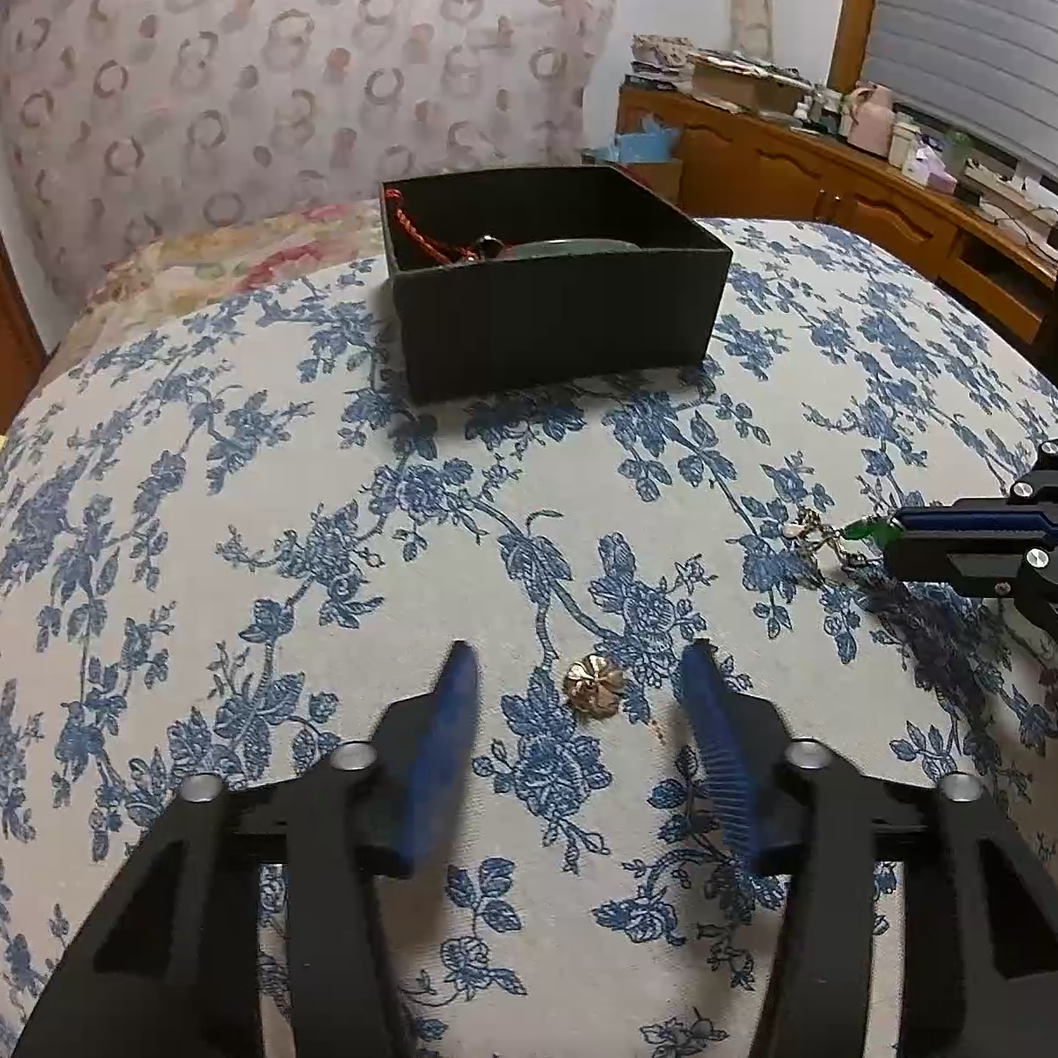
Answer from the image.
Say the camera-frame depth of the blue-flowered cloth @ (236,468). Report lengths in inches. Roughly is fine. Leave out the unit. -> 7
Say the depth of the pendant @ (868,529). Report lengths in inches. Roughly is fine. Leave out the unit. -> 6
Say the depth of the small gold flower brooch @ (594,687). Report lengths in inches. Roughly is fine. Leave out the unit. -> 5
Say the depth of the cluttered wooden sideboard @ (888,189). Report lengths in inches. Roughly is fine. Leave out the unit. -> 40
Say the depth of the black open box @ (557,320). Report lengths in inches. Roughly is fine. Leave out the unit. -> 7
